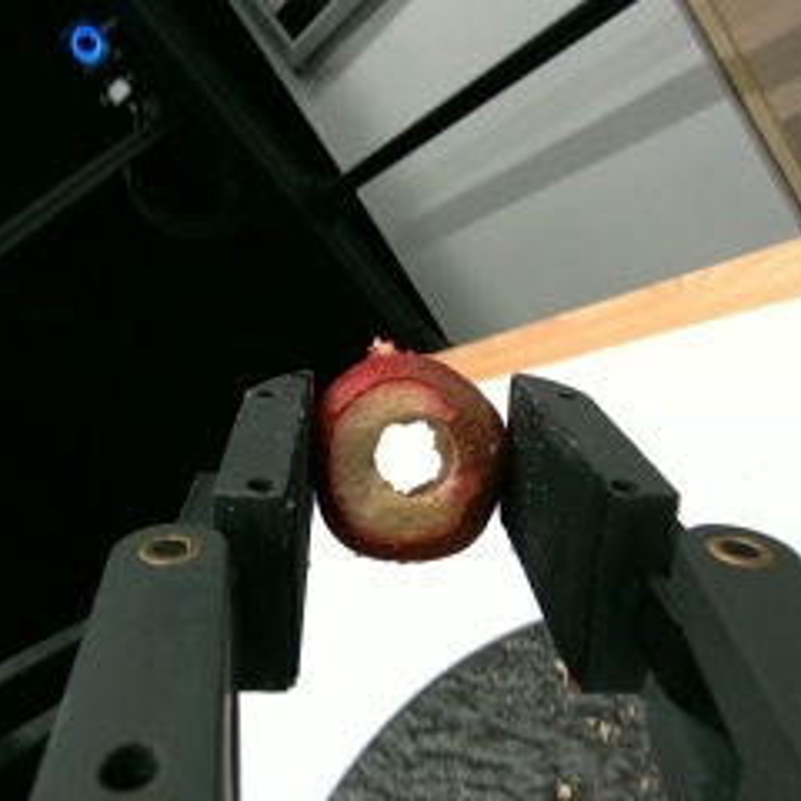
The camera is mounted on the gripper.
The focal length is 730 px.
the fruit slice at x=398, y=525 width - 3 cm
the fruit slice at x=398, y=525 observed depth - 10 cm
